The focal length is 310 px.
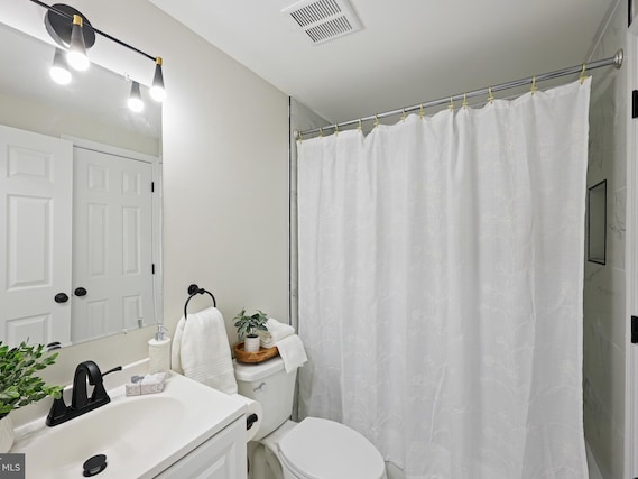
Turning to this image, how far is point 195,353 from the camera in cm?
132

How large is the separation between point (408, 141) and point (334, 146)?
47cm

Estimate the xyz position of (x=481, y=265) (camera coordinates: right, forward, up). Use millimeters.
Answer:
(789, 1557, -126)

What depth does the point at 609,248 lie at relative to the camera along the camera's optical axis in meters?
1.45

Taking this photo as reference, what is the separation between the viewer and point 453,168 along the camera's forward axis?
5.29 ft

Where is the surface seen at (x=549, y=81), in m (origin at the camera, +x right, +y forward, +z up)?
(1.45, 2.03, 1.00)

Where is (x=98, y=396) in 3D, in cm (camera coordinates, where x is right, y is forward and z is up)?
(-76, 103, -54)

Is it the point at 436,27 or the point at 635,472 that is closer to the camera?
the point at 635,472

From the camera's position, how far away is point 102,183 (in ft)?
3.68

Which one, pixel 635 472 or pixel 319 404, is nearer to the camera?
pixel 635 472

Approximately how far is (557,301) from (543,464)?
746 millimetres

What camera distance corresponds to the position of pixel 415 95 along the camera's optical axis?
7.21 ft

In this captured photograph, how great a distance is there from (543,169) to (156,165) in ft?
5.62

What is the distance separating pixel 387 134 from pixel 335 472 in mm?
1690

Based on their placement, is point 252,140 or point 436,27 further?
point 252,140

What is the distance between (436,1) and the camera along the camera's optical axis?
1327mm

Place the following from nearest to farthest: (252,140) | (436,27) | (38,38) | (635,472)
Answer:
(38,38) → (635,472) → (436,27) → (252,140)

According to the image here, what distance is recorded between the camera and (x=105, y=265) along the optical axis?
3.71 ft

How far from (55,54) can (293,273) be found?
5.22 feet

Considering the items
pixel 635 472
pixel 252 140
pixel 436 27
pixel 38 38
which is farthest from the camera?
pixel 252 140

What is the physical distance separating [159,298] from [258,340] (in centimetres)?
55

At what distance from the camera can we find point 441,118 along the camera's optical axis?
1.65 meters

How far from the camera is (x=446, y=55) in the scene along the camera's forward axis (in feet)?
5.65
